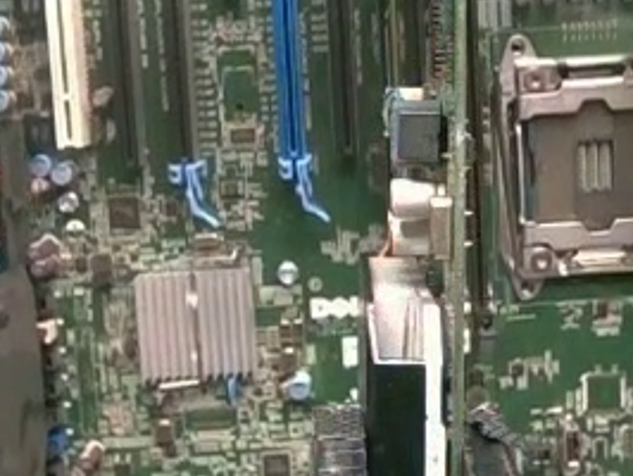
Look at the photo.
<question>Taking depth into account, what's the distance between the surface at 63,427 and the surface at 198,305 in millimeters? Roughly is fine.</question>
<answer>75 mm</answer>
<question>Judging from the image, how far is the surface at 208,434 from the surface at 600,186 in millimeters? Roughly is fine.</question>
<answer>183 mm</answer>
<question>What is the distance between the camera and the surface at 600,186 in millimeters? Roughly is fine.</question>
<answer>358 mm</answer>
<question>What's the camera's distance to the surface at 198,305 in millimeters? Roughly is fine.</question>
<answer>367 mm</answer>
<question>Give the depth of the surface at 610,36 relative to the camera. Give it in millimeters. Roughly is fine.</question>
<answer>349 mm</answer>
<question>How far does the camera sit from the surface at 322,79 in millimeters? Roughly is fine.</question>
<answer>352 mm</answer>
